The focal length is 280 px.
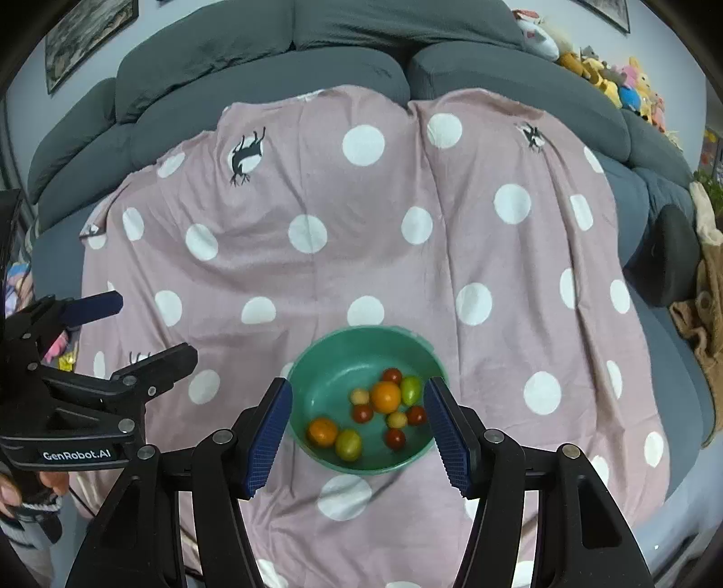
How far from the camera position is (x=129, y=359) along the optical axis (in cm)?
41.6

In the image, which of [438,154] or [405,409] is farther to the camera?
[438,154]

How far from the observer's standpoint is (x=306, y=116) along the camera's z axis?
38.0cm

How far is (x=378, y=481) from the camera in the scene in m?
0.308

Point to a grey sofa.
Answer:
[272,54]

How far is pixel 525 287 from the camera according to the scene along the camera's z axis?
402mm

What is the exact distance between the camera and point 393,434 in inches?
13.41

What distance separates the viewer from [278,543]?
0.240m

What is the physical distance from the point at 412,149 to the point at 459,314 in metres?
0.302

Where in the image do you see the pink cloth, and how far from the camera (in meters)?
(361, 225), 0.467 meters

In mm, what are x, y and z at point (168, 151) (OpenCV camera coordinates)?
(-453, -375, 463)

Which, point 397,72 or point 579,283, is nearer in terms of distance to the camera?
point 579,283

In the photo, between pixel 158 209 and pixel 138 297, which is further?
pixel 138 297

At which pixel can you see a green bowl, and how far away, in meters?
(330,375), 0.409 meters

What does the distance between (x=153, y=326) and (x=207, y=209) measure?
0.845ft

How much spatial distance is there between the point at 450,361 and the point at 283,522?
13.90 inches

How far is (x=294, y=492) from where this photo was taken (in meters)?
0.294

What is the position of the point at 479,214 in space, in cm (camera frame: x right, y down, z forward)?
(20.5, -16.4, 42.8)

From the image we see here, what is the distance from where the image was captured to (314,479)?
31.3cm

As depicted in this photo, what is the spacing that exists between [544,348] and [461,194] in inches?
11.58
